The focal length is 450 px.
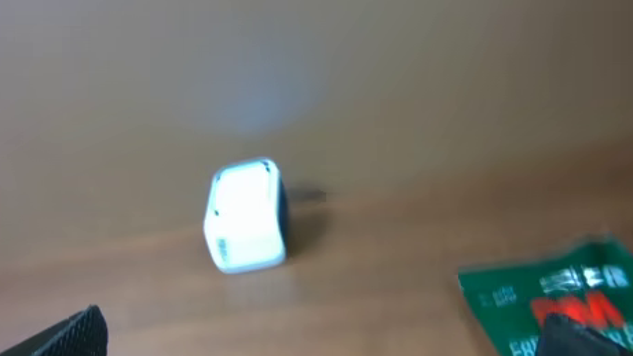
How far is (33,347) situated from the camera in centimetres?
7.5

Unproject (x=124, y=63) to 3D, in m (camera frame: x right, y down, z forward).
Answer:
(-0.264, -0.158, 0.613)

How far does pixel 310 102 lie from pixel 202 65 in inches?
6.04

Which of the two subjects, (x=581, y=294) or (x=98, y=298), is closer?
(x=581, y=294)

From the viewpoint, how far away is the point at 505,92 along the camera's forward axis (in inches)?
22.57

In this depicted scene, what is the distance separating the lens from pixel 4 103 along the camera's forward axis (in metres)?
0.655

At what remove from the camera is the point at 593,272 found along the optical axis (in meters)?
0.357

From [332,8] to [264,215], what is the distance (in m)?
0.270

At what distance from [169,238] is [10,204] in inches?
10.99

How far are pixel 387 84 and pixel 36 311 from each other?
548 mm

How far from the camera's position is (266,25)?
57.3cm

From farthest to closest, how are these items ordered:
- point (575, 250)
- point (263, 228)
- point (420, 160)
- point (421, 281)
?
point (420, 160), point (263, 228), point (421, 281), point (575, 250)

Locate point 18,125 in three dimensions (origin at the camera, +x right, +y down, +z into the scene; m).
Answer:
(-0.446, -0.078, 0.667)

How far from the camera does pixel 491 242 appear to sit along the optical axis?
0.454 m

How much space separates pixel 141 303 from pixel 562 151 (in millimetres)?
571

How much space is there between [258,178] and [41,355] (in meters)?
0.502

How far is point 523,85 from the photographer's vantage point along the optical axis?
56.7 cm

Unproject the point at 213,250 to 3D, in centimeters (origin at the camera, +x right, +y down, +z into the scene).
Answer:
(-12.1, 8.6, 53.1)

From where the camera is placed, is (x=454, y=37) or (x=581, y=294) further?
(x=454, y=37)

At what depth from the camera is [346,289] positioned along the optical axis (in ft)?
1.479

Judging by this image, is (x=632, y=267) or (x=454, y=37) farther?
(x=454, y=37)

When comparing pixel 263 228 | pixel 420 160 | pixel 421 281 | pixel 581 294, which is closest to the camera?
pixel 581 294

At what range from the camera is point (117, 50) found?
1.990 feet
